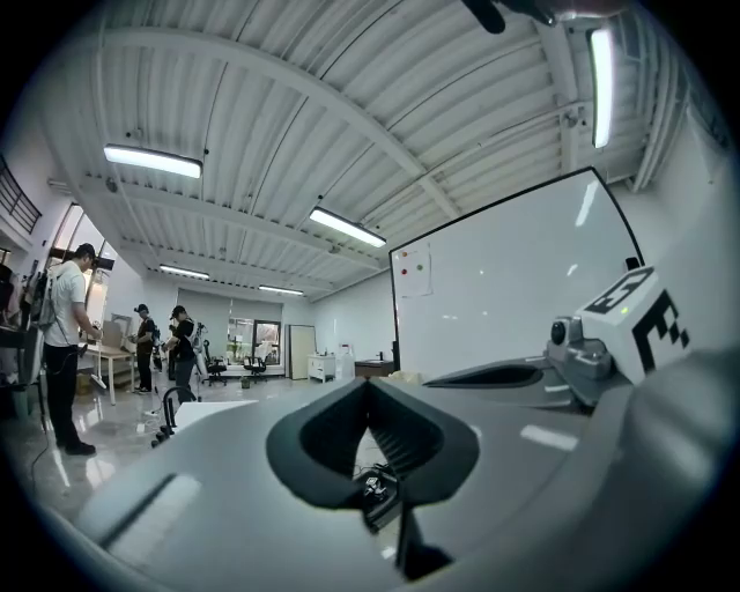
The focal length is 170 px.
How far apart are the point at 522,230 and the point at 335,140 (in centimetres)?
165.6

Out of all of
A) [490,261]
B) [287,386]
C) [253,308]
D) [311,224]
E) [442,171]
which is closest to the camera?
[490,261]

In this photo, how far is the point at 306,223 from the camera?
7.897ft

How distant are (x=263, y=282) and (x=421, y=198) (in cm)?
425.0

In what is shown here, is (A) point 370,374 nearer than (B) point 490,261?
No

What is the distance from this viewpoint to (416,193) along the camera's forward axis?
1956mm

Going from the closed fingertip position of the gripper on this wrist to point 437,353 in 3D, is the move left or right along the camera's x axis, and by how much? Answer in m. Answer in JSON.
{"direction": "right", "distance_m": 0.321}

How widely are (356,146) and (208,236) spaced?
2841 millimetres

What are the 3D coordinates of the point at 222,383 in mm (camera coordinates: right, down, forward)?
(-3623, 2175, 3394)

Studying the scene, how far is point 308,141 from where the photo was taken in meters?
1.255

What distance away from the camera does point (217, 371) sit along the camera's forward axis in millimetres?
3563

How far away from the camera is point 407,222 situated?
2509 millimetres

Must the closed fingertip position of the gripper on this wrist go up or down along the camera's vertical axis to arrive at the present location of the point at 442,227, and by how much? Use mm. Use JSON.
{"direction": "up", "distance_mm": 415}

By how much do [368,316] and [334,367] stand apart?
1.835 meters

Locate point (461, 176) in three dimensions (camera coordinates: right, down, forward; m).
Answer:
(1.106, -1.407, 1.645)

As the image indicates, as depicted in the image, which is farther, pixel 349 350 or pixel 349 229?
pixel 349 350

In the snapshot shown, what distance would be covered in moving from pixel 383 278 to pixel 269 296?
131.57 inches

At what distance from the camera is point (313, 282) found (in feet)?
14.910

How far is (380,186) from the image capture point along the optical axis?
6.014ft

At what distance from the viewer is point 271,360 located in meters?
4.690

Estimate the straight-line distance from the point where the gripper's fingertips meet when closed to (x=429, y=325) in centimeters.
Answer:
76.4

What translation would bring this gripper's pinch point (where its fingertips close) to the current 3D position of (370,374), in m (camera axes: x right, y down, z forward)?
(0.066, 1.406, 3.033)

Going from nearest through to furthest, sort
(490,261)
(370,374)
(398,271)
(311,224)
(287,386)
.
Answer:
(490,261), (398,271), (311,224), (370,374), (287,386)

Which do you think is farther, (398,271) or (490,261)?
(398,271)

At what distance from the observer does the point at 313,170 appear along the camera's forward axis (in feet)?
5.169

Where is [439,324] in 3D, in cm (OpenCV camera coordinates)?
(34.2, 12.7, 77.4)

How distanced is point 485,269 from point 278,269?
4.184 meters
